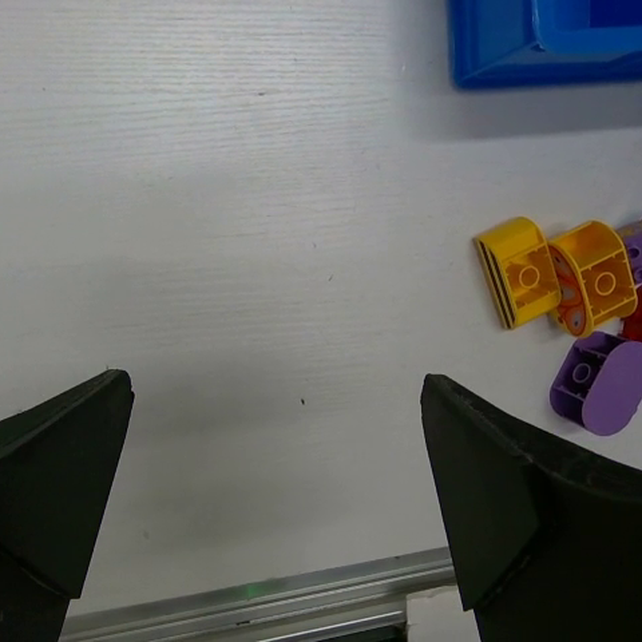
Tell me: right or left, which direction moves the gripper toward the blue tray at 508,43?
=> right
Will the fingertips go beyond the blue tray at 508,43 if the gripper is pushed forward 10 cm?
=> no
